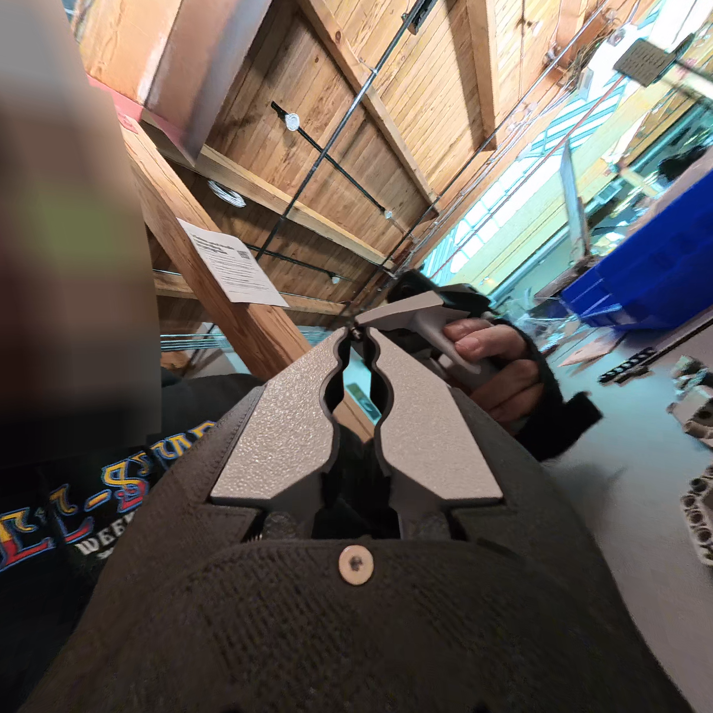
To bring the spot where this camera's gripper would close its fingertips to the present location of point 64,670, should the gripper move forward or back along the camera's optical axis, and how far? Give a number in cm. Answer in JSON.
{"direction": "back", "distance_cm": 11.1}

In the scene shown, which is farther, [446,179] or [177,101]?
[446,179]

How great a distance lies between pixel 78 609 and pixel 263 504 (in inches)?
8.64

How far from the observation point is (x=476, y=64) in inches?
137.14

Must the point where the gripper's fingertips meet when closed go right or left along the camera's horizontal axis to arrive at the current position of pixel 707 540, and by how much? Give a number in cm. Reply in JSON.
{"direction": "right", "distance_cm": 12.7}

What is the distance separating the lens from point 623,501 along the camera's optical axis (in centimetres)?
16.2

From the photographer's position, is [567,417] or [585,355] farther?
[585,355]

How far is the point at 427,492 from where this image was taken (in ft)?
0.21

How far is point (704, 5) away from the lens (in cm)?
361.4

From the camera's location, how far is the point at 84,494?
0.22 meters

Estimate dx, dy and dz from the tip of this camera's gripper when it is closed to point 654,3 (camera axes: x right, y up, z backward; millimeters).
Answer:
(3699, 4372, -3565)

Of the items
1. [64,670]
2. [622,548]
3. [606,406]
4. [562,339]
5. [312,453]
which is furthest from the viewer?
[562,339]

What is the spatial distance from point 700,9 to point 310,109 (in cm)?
510.0

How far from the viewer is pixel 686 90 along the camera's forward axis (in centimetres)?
360.3

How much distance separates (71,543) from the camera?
0.648ft

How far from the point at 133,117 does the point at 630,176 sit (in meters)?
5.96

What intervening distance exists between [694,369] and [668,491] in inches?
3.77

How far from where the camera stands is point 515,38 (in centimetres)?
348.5

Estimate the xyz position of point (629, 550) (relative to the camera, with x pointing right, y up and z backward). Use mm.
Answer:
(122, -87, -134)

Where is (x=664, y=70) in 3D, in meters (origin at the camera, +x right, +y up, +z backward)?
(2.400, 2.227, -2.331)

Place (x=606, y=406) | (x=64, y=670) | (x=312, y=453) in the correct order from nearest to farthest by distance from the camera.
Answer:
(x=64, y=670)
(x=312, y=453)
(x=606, y=406)

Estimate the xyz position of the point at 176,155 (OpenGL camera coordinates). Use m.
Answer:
(-1.170, 1.311, -1.950)

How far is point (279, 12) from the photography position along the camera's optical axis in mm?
2062

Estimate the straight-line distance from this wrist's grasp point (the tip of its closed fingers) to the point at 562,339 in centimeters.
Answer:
86.3

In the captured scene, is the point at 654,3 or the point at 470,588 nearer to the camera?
the point at 470,588

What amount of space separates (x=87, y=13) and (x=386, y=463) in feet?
7.11

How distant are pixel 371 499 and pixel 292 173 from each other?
11.437 feet
